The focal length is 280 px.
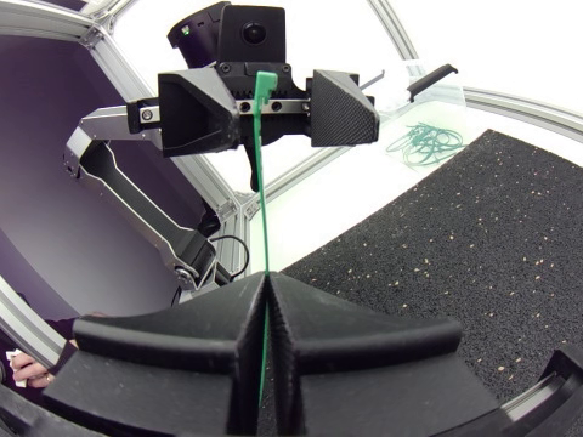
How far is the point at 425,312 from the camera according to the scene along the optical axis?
0.28 m

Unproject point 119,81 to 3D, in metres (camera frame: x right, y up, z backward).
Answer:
(-0.473, 0.379, -0.590)

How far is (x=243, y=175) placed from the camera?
81.7cm

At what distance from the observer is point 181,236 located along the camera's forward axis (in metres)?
0.45

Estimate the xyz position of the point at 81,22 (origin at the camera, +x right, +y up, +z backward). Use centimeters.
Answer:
(-52.9, 50.2, -41.5)

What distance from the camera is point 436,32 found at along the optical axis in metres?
0.53

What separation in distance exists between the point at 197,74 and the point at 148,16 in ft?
2.43

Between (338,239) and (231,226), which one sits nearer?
(338,239)

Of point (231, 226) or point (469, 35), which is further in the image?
point (231, 226)

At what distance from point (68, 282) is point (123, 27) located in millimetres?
1193

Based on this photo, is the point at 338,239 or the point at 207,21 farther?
the point at 338,239

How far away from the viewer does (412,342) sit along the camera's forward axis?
40 millimetres

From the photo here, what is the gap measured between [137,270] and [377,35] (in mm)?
1665

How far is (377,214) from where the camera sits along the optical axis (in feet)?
1.56

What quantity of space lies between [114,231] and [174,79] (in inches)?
64.14

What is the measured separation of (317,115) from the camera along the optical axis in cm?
15.2

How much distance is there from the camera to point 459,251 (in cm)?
31.4
